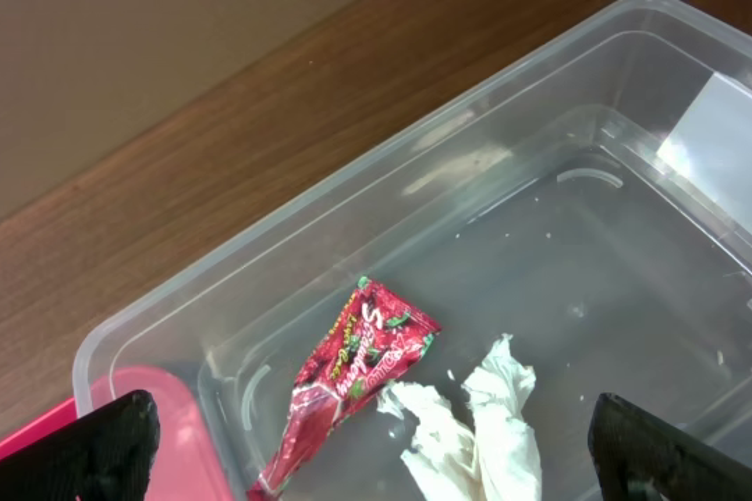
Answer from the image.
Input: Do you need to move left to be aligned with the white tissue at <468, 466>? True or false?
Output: False.
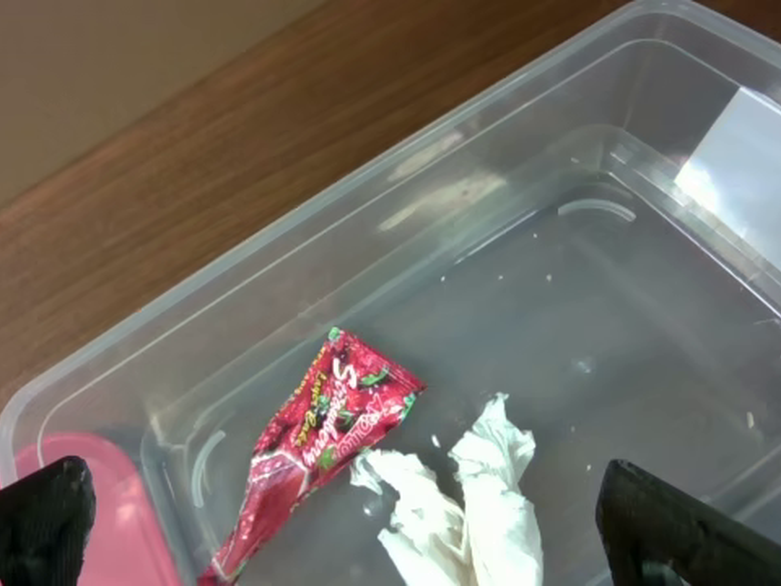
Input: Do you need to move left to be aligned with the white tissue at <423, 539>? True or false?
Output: False.
